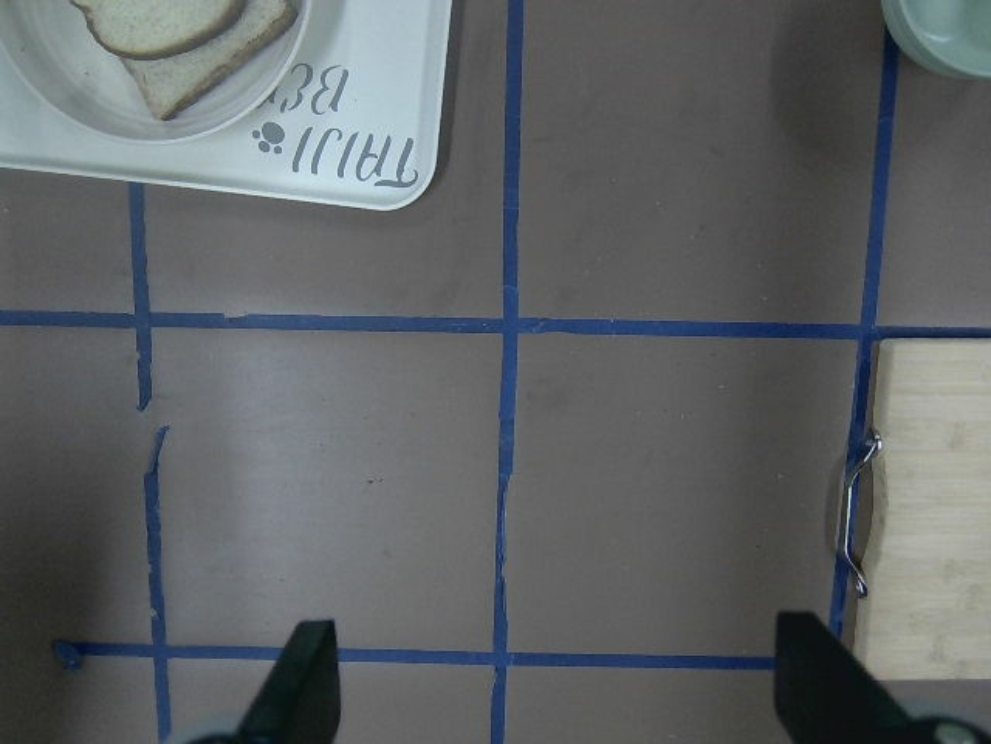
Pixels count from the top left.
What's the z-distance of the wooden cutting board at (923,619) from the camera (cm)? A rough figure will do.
49 cm
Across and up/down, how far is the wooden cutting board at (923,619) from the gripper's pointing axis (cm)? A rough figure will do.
right: 28 cm and down: 15 cm
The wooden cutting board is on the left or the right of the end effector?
right
